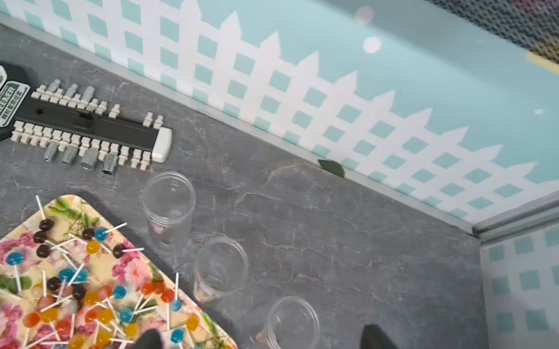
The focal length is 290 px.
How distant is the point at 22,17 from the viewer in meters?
0.47

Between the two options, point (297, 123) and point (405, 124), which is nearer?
point (405, 124)

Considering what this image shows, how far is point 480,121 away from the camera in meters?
0.44

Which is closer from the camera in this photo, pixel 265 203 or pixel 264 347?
pixel 264 347

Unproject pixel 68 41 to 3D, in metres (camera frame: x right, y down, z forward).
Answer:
(-0.372, -0.216, 0.489)

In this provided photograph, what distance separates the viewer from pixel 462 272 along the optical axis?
527 mm

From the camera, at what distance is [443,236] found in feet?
1.81

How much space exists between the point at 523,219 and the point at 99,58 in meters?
0.80

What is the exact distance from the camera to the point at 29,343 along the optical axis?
0.916 feet

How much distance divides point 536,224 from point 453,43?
1.206ft

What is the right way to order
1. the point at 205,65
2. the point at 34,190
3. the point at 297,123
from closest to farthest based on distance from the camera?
the point at 34,190 → the point at 205,65 → the point at 297,123

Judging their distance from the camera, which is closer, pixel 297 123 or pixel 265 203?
pixel 265 203

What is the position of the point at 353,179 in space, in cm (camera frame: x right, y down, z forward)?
(13.9, 1.1, 56.6)

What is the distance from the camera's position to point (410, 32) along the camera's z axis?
37.1 centimetres

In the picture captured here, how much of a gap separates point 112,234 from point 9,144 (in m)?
0.19

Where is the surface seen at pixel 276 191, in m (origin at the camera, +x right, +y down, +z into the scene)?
(-0.007, 0.027, 0.473)

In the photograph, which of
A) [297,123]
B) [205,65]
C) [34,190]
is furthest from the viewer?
[297,123]

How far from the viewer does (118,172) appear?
1.303ft

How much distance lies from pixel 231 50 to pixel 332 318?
394mm

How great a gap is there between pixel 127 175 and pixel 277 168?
23.4 centimetres

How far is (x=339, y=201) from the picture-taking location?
507mm

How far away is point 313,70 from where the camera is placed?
436mm

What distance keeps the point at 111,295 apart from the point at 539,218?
0.68 meters
